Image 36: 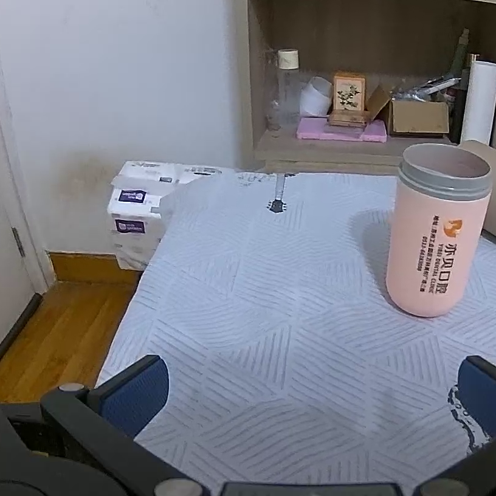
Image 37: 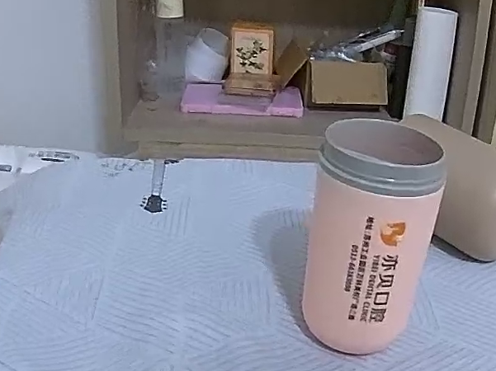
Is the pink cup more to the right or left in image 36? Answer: Right.
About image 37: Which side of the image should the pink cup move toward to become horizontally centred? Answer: Left.
